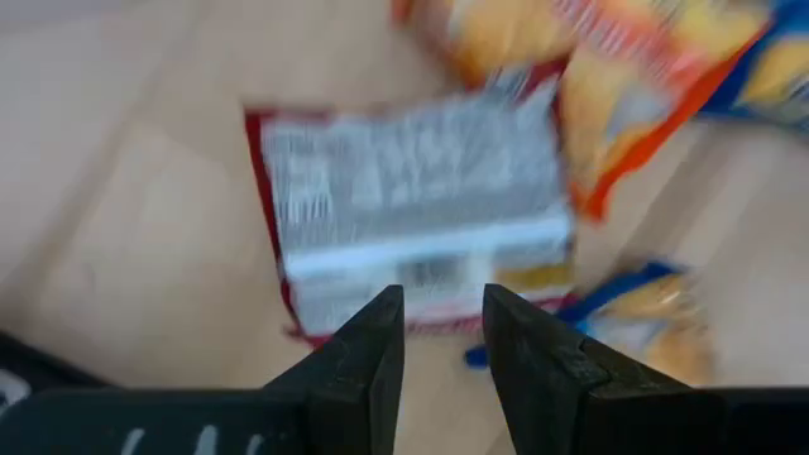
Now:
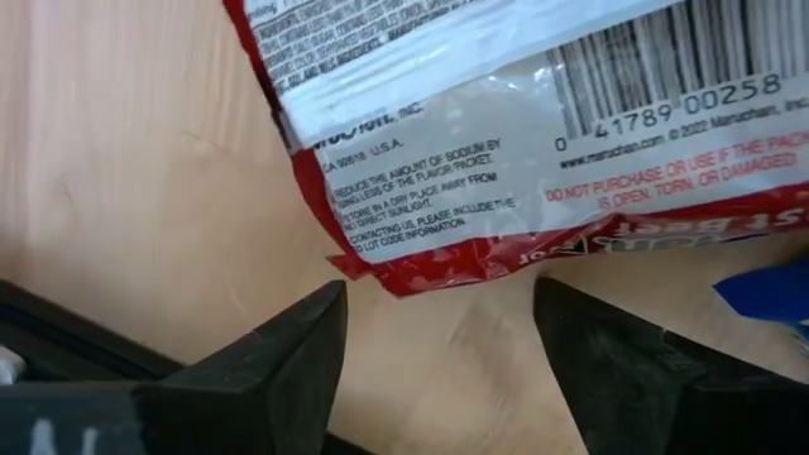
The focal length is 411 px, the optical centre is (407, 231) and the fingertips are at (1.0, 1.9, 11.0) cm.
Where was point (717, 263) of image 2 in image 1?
[448, 345]
